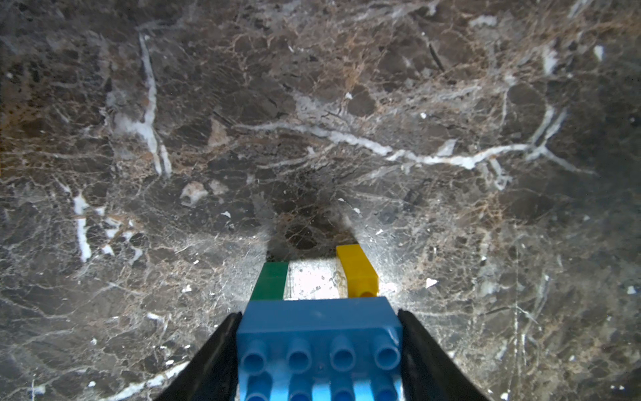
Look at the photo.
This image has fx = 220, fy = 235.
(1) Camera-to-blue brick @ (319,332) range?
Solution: 3.2 in
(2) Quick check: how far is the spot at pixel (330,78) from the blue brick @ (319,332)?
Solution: 4.7 in
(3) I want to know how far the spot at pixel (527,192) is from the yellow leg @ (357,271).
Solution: 5.0 in
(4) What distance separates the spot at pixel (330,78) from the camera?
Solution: 5.1 in
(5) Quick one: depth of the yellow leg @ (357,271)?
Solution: 4.6 in
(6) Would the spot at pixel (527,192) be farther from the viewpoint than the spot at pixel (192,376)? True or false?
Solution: true
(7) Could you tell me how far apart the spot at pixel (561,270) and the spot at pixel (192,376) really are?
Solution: 8.9 in
